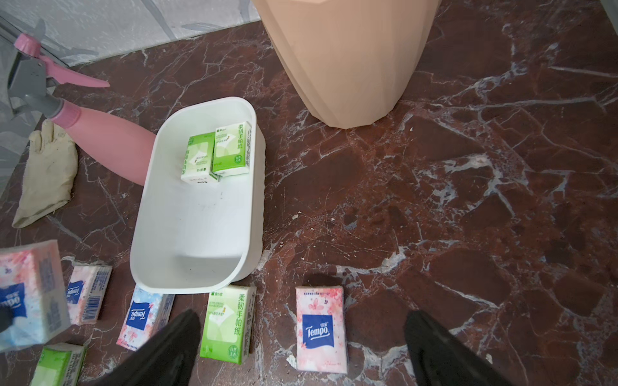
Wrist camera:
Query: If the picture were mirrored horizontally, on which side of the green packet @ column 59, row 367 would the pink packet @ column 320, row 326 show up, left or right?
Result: Left
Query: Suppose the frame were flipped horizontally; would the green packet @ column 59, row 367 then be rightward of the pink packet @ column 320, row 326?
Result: Yes
